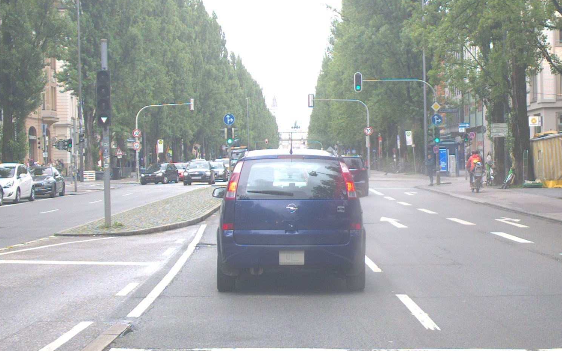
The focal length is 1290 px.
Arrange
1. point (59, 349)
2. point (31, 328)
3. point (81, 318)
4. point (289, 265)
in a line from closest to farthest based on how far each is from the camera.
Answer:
point (59, 349)
point (31, 328)
point (81, 318)
point (289, 265)

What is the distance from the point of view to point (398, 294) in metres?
14.1

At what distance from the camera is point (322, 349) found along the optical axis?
33.8 feet

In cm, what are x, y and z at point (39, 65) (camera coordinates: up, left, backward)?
(621, 1367, -7323)

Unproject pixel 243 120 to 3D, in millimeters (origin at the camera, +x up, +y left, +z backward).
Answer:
(2894, 1991, -68901)

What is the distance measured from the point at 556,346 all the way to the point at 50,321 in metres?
4.65

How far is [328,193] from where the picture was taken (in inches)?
539

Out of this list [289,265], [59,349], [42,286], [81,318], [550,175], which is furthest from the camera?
[550,175]

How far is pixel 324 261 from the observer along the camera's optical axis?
13607mm

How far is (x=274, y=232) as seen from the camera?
1366 centimetres

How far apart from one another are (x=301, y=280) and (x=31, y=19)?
61723mm

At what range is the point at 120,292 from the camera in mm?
14426

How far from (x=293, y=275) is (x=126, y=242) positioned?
29.7 ft

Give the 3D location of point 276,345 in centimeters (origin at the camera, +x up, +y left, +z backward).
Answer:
(-136, 3, -1037)

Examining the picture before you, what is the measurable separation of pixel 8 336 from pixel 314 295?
415 cm

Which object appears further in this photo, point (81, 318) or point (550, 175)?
point (550, 175)

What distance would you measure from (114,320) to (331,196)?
3.13 metres

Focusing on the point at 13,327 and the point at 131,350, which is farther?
the point at 13,327

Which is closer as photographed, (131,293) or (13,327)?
(13,327)

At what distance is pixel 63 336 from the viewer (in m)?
10.9

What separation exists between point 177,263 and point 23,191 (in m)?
33.6

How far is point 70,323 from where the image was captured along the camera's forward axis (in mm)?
11864

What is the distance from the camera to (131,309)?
12890 millimetres
